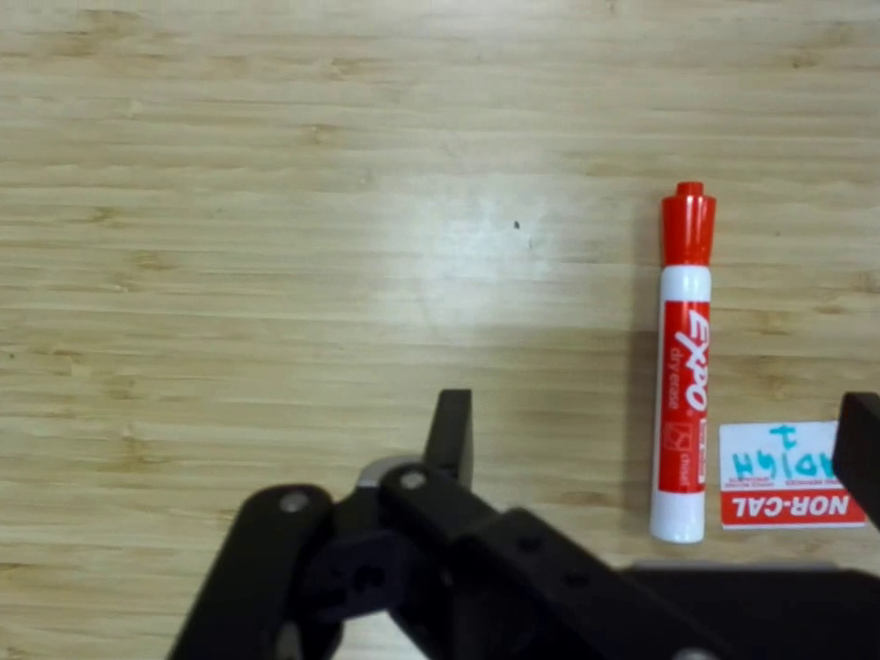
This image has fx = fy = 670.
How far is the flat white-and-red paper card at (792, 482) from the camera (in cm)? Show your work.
Actual size ≈ 3.8 cm
Opposite edges: (791, 421), (793, 528)
Apparent size = √((793 - 791)² + (528 - 421)²) = 107 px
Depth = focal length · actual size / apparent size = 670 · 3.8 / 107 = 23.8 cm
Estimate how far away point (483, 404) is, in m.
0.242
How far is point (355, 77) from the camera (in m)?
0.239
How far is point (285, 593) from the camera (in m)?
0.088
